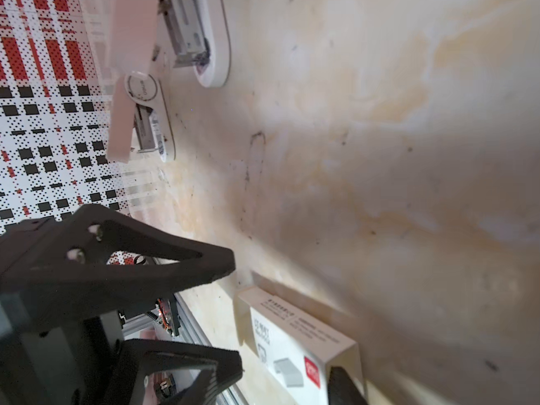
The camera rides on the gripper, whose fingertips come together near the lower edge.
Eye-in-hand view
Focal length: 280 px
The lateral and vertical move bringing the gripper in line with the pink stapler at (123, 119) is 4 inches left and 2 inches up.
